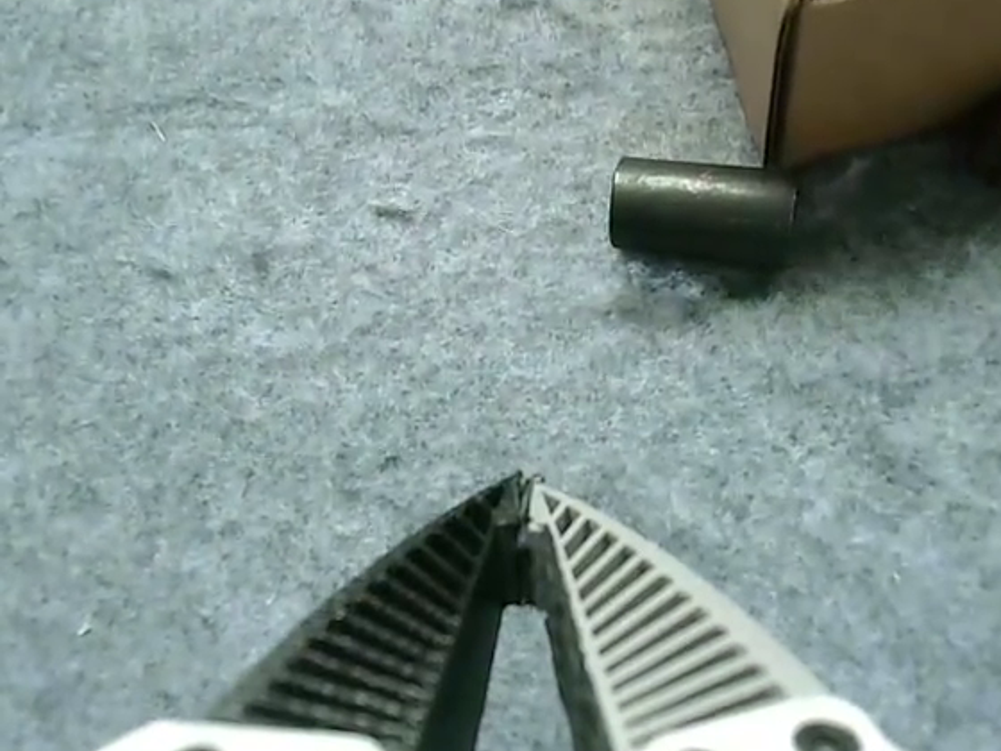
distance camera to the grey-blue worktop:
18 cm.
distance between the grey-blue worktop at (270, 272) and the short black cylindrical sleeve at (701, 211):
10 cm.
